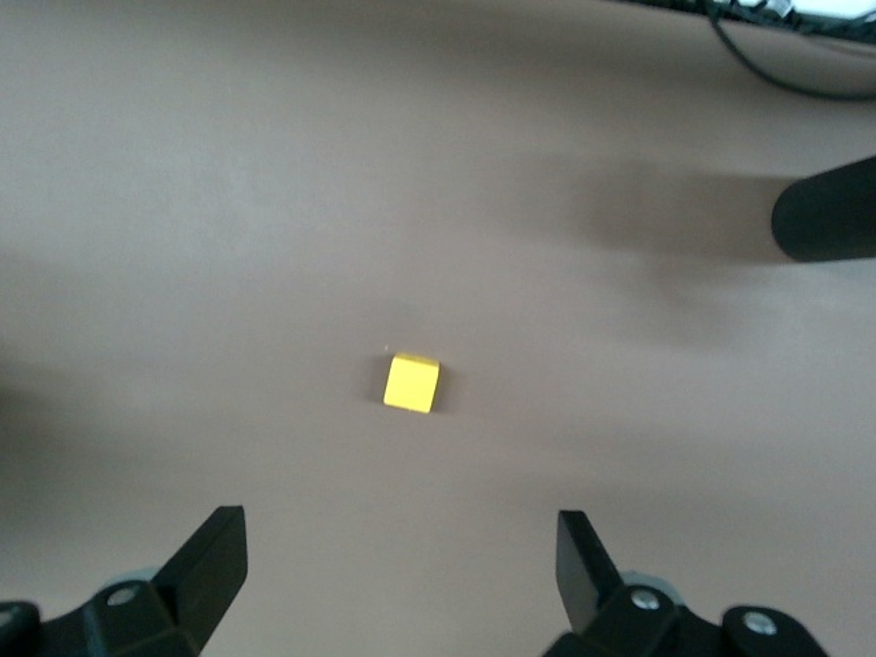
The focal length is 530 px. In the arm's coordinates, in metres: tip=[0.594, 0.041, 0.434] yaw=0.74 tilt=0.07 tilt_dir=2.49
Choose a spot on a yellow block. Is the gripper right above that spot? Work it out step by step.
Yellow block: at (411, 385)
Going straight down, the gripper lands at: (432, 372)
Error right in the picture ≈ -0.022 m
Error up in the picture ≈ -0.014 m
Picture right, in the arm's axes = (cos(yaw), sin(yaw)) = (cos(0.74), sin(0.74)) = (0.738, 0.674)
Picture up, in the arm's axes = (-sin(yaw), cos(yaw)) = (-0.674, 0.738)
Move = error right * picture right + error up * picture up = -0.022 * (0.738, 0.674) + (-0.014) * (-0.674, 0.738) = (-0.007, -0.025) m
Goal = tip + move = (0.594, 0.041) + (-0.007, -0.025) = (0.587, 0.016) m
Distance to move = sqrt((-0.007)^2 + (-0.025)^2) = 0.026 m
Lined up (within 0.02 m)? 0.026 >= 0.02, so no
